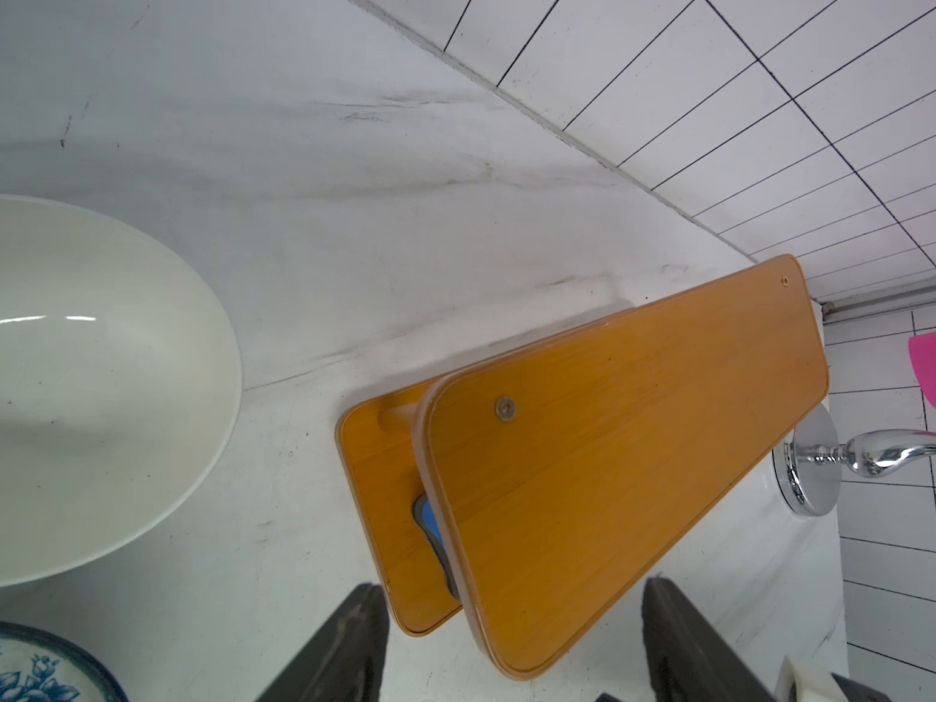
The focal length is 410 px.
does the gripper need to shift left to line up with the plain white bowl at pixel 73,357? yes
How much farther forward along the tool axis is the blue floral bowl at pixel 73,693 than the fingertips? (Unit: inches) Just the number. 1.0
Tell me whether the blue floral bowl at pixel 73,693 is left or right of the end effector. left
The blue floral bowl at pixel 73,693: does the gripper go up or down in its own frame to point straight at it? down
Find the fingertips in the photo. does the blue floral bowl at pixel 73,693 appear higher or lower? lower
